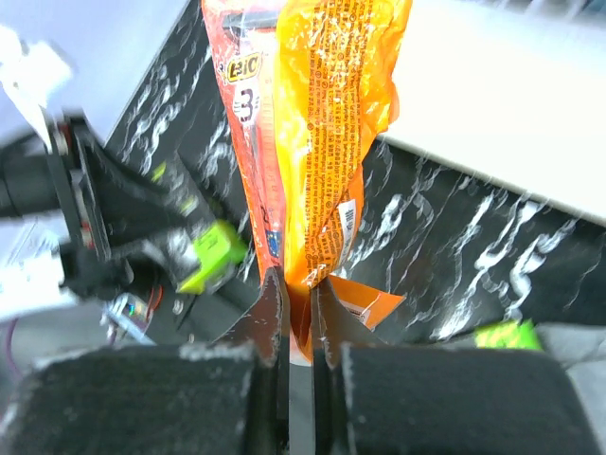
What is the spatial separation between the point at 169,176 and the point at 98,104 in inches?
11.46

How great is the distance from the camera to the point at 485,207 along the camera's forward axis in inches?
18.08

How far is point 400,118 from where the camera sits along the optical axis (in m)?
0.45

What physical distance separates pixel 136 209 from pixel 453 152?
1.107 ft

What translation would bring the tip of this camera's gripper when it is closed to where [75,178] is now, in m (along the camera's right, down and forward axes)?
(-0.188, -0.063, 0.152)

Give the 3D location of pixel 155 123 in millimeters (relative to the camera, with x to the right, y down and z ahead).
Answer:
(-271, -193, 660)

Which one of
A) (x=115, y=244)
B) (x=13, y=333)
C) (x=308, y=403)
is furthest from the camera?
(x=13, y=333)

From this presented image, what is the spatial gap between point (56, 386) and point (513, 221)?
0.50 m

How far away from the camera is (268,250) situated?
5.29 inches

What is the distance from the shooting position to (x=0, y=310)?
0.43 metres

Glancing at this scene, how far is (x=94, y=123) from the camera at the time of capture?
0.71 metres

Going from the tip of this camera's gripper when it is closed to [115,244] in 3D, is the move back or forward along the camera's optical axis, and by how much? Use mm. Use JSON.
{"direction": "forward", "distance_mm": 164}

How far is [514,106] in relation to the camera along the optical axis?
40.9 centimetres

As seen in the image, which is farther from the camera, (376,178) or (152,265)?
(152,265)

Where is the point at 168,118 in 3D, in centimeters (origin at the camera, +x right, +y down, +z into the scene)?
(-24.6, -19.9, 65.3)

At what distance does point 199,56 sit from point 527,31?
1.683 feet

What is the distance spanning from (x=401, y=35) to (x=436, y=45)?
0.41 m

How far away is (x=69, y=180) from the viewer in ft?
0.97

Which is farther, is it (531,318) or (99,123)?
(99,123)

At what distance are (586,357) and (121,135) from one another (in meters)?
0.77

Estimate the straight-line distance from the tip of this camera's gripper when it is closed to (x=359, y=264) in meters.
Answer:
0.35

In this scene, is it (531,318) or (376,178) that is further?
(376,178)

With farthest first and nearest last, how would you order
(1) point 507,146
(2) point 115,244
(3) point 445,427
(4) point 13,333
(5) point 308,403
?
(4) point 13,333, (5) point 308,403, (1) point 507,146, (2) point 115,244, (3) point 445,427

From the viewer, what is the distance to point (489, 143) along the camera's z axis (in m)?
0.41

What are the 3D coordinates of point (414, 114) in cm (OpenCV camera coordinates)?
(12.9, -14.1, 44.4)

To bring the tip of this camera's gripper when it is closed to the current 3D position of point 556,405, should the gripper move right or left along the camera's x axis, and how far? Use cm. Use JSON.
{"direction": "right", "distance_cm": 2.2}

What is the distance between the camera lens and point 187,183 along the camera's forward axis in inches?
21.48
